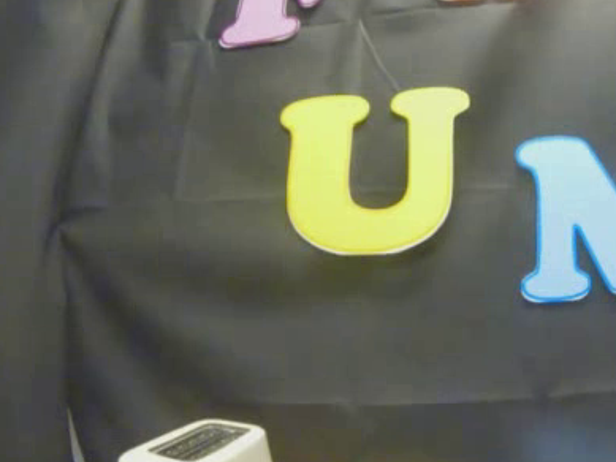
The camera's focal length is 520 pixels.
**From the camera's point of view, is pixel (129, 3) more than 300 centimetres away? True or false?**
False.

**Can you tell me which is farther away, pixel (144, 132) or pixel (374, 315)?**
Pixel (144, 132).

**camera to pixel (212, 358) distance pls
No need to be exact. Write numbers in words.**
Ninety-eight centimetres.

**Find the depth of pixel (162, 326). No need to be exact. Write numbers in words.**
One hundred two centimetres.

